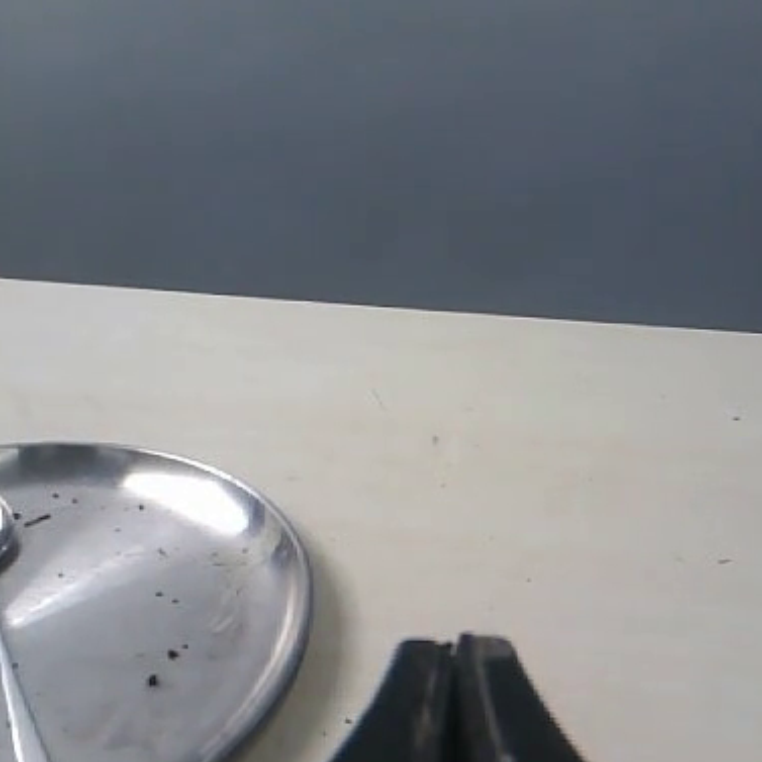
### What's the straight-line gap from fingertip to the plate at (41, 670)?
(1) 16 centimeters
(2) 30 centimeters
2

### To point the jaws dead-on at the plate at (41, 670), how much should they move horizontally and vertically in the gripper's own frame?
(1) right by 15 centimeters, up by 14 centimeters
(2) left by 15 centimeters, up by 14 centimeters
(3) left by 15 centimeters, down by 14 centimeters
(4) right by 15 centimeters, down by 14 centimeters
3

